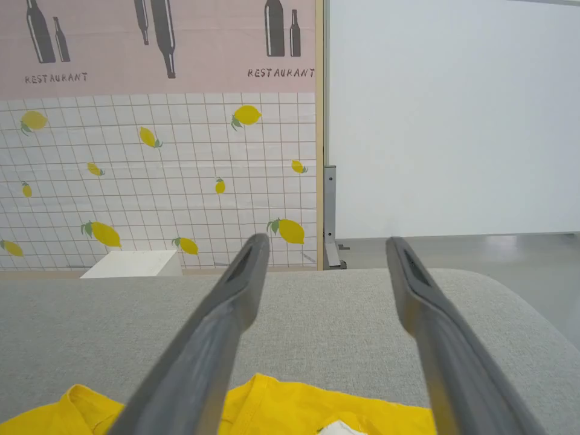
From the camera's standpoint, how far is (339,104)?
0.942 metres

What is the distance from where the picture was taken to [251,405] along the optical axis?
24.8 centimetres

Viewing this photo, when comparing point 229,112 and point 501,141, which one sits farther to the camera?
point 501,141

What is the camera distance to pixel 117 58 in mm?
769

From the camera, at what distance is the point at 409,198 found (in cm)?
105.6

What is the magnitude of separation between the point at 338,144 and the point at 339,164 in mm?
69

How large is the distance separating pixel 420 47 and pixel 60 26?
97.3cm

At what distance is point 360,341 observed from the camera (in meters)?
0.322

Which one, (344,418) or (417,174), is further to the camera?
(417,174)

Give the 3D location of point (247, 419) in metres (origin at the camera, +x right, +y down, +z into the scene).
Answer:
(-0.034, 0.162, 0.239)

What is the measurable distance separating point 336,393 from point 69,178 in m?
0.975

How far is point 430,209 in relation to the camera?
42.09 inches

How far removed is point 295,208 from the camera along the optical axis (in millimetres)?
903

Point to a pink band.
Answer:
(111, 41)

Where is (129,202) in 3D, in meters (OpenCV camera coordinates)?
(-0.476, -0.044, 0.926)

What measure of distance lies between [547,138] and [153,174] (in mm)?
1303

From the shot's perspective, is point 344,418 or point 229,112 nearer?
point 344,418

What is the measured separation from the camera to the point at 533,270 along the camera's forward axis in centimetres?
97.4

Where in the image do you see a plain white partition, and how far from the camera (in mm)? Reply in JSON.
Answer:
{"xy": [473, 120], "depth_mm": 936}
